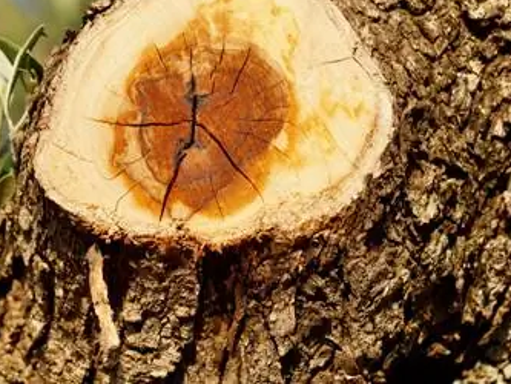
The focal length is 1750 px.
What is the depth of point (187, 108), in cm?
72.7
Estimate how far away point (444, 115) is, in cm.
76.0
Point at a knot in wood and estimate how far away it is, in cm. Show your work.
Pixel: (215, 109)
Opposite edges: (37, 149), (381, 79)
Size in the image = sqrt((381 - 37)^2 + (149 - 79)^2) = 351 px
Real size ≈ 14.6 cm
Distance = focal length * real size / size in the image = 1750 * 14.6 / 351 = 72.8 cm
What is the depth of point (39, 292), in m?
0.762
